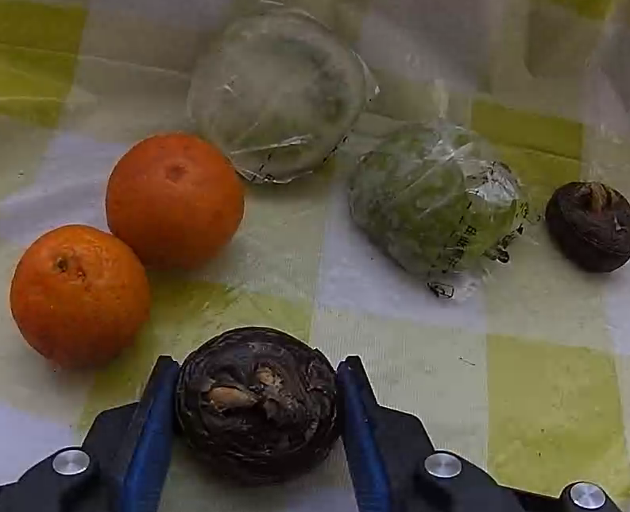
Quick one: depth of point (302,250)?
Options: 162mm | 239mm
162mm
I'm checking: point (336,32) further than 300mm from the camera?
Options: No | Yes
No
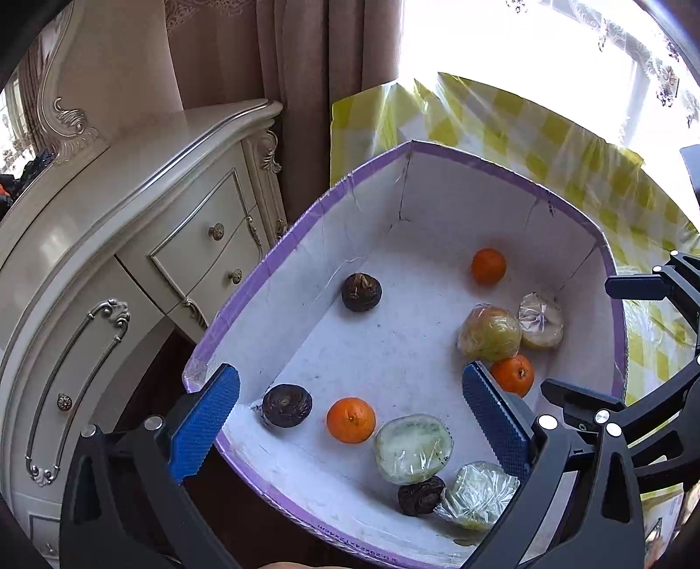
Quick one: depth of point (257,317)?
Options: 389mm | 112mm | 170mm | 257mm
170mm
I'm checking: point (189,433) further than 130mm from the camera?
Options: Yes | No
No
